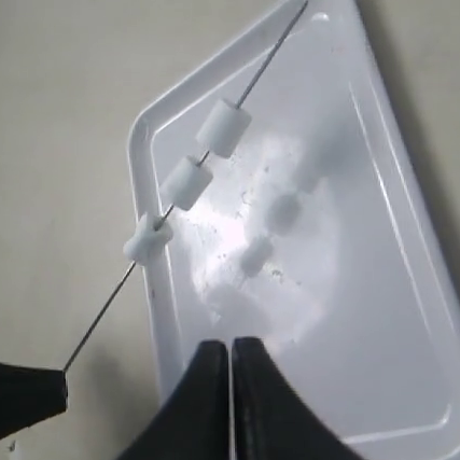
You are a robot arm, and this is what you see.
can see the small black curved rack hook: false
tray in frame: true
